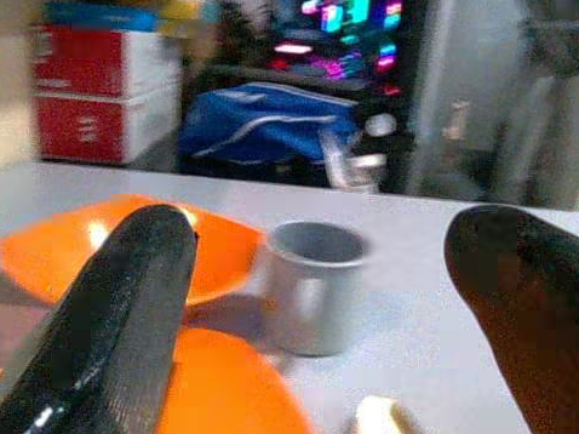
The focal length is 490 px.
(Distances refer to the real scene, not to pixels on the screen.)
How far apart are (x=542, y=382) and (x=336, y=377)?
0.934ft

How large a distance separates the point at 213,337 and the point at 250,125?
1.723 ft

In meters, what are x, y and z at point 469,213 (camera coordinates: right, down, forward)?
(0.036, -0.001, 0.099)

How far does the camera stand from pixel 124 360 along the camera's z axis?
0.204 ft

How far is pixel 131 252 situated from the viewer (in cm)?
7.4

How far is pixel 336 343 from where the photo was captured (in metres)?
0.37

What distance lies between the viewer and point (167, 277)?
3.24 inches

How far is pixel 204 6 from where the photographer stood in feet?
3.13

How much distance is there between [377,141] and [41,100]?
2.123ft

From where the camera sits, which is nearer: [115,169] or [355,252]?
[355,252]

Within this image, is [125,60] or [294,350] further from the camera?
[125,60]

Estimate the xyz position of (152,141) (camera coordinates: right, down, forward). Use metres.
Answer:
(-0.261, -0.144, 0.923)

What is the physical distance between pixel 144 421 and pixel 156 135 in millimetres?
924

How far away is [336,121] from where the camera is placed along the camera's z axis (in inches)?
34.03

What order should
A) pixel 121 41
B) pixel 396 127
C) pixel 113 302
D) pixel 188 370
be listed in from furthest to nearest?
pixel 396 127 → pixel 121 41 → pixel 188 370 → pixel 113 302

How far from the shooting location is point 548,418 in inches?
2.99

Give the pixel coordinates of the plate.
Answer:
(236, 418)

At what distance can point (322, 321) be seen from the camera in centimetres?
35.5
